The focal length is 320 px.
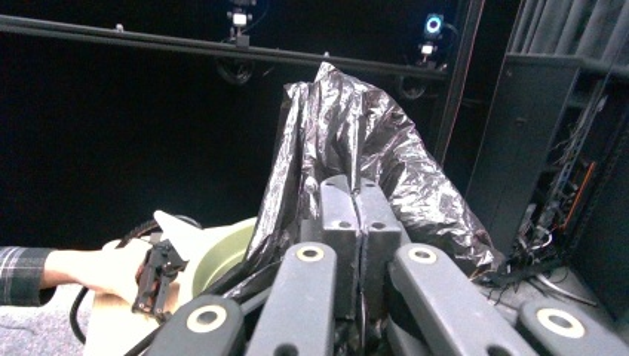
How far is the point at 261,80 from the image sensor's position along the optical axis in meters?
1.267

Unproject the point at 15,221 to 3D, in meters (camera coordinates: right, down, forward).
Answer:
(-1.038, 0.153, 1.114)

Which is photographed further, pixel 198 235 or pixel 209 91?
pixel 209 91

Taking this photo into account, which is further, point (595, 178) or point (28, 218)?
point (595, 178)

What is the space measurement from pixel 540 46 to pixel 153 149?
2.424 metres

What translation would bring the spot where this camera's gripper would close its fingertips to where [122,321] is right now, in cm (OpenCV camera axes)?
(-27.3, 19.1, 32.8)

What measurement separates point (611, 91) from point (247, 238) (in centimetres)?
210.2

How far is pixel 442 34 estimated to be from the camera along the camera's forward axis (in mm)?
1485

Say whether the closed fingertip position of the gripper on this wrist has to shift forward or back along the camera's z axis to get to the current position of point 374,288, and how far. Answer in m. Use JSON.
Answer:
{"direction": "back", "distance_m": 0.029}

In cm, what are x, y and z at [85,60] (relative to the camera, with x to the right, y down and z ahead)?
(-73.3, -37.7, 102.4)

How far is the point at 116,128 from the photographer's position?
112.2 centimetres

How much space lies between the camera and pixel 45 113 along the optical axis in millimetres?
1034

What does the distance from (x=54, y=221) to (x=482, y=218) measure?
6.138ft

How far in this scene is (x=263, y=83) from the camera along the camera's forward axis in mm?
1273

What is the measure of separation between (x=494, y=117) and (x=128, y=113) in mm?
1585

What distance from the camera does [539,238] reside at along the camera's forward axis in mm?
1749

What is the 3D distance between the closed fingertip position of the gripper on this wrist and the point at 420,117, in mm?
1640

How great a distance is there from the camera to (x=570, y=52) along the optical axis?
2074 mm

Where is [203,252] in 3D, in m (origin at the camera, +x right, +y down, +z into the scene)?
(-0.096, 0.066, 0.281)

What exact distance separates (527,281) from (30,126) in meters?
2.357

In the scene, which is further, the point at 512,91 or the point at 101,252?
the point at 512,91

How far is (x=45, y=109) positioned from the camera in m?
1.030

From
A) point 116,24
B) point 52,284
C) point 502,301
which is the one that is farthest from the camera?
point 502,301

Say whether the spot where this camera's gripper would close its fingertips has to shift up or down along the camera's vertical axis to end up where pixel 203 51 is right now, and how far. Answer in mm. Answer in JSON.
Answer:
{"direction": "up", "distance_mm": 427}

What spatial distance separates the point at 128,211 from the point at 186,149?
1.075ft

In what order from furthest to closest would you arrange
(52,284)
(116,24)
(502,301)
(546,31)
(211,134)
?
1. (546,31)
2. (502,301)
3. (211,134)
4. (116,24)
5. (52,284)

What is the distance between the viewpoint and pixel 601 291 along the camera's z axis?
1.540m
